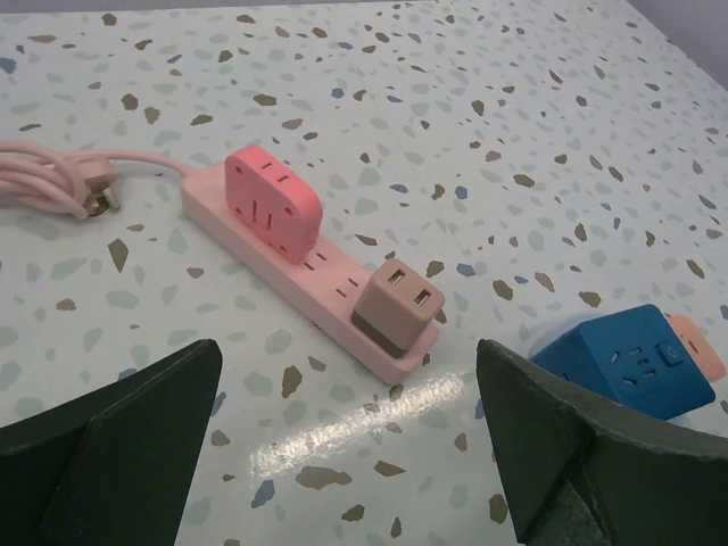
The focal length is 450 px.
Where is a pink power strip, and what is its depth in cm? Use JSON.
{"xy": [324, 284], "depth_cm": 28.1}
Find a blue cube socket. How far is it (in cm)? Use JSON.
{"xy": [626, 355], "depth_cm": 23.1}
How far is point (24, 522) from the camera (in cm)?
6.5
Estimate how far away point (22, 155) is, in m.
0.310
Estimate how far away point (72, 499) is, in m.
0.075
